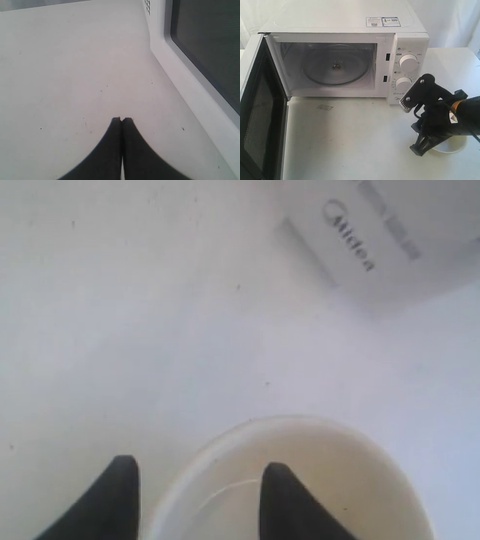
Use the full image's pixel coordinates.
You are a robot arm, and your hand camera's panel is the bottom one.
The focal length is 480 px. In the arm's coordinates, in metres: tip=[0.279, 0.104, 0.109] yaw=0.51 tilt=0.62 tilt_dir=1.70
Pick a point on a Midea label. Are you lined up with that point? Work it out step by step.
Midea label: pixel (349, 235)
Where the gripper would land, going straight down: (147, 509)
Error right in the picture ≈ 0.080 m
Error up in the picture ≈ 0.124 m
Picture right, in the arm's axes = (cos(yaw), sin(yaw)) = (cos(0.51), sin(0.51)) = (0.873, 0.488)
Picture up, in the arm's axes = (-sin(yaw), cos(yaw)) = (-0.488, 0.873)
Move = error right · picture right + error up · picture up = 0.080 · (0.873, 0.488) + 0.124 · (-0.488, 0.873) = (0.009, 0.147) m
New position = tip + move = (0.279, 0.104) + (0.009, 0.147) = (0.288, 0.251) m
Distance to move = √(0.009² + 0.147²) = 0.147 m
Lined up (within 0.02 m)? 0.147 ≥ 0.02, so no
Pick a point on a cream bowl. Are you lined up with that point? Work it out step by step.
Cream bowl: pixel (338, 497)
Where the gripper would land, going straight down: (147, 509)
Error right in the picture ≈ 0.088 m
Error up in the picture ≈ 0.007 m
Picture right, in the arm's axes = (cos(yaw), sin(yaw)) = (cos(0.51), sin(0.51)) = (0.873, 0.488)
Picture up, in the arm's axes = (-sin(yaw), cos(yaw)) = (-0.488, 0.873)
Move = error right · picture right + error up · picture up = 0.088 · (0.873, 0.488) + 0.007 · (-0.488, 0.873) = (0.073, 0.049) m
New position = tip + move = (0.279, 0.104) + (0.073, 0.049) = (0.352, 0.153) m
Distance to move = √(0.073² + 0.049²) = 0.088 m
Lined up (within 0.02 m)? 0.088 ≥ 0.02, so no
